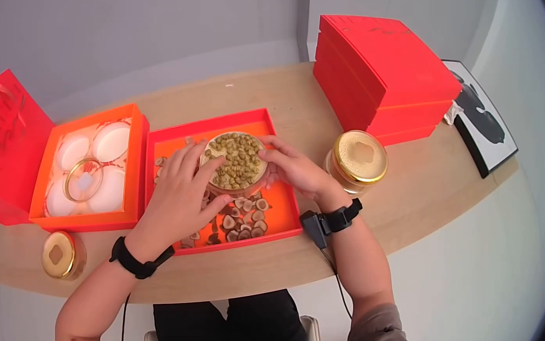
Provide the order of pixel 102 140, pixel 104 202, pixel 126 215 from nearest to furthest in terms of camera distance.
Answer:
pixel 126 215
pixel 104 202
pixel 102 140

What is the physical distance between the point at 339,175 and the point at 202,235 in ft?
0.938

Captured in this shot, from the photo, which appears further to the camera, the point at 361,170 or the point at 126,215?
the point at 361,170

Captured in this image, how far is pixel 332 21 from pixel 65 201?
0.771 meters

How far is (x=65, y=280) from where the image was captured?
33.8cm

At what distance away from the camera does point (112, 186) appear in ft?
1.420

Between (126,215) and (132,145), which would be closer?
(126,215)

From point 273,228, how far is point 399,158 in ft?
1.164

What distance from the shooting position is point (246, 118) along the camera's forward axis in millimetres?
557

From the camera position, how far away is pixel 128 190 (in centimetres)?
39.6

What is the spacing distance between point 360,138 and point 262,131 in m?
0.239

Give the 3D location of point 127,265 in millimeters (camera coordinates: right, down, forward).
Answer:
(-187, 133, 262)

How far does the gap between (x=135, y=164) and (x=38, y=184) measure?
28.7 centimetres

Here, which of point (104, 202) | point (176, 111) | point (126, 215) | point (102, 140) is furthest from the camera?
point (176, 111)

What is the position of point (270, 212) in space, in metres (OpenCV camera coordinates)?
(-0.003, 0.082, 0.474)

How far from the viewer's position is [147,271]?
29.0cm

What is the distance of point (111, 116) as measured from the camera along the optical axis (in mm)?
493

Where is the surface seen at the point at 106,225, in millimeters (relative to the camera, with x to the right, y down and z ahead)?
(-306, 111, 367)

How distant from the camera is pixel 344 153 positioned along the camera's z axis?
0.448m

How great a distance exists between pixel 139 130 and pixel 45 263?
40.4 cm

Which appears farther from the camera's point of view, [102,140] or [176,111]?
[176,111]

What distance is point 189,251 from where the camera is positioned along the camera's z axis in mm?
401

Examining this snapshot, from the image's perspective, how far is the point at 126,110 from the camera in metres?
0.487
